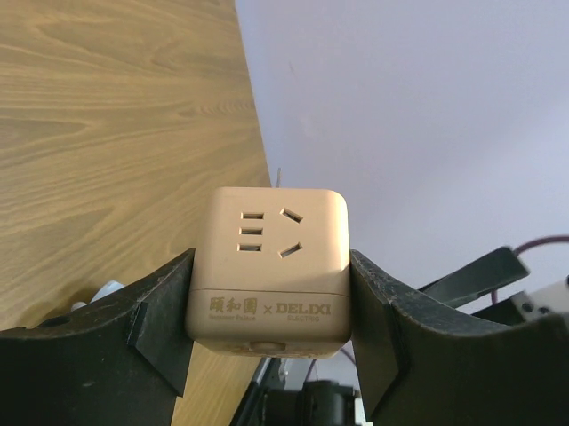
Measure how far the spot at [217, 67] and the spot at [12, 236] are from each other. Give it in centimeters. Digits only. 40.3
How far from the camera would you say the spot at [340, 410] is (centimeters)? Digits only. 48.2
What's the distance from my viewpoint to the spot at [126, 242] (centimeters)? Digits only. 31.8
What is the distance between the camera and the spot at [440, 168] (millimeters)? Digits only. 665
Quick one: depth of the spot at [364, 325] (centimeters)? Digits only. 11.0
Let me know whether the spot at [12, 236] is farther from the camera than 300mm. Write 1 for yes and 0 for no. 0
